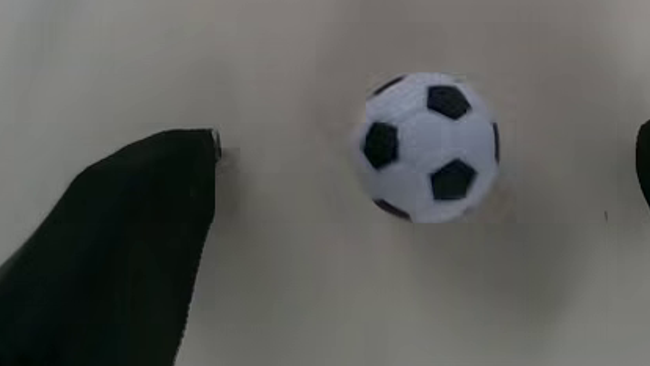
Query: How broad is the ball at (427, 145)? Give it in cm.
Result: 2.3 cm
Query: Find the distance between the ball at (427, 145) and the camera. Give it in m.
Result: 0.093 m
